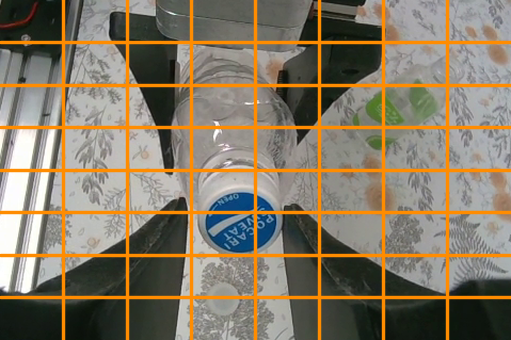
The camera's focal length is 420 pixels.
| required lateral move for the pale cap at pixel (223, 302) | Left |
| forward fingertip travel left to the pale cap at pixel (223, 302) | 7.7 cm |
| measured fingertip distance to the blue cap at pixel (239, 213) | 0.8 cm |
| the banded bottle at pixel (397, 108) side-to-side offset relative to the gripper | 17.1 cm right |
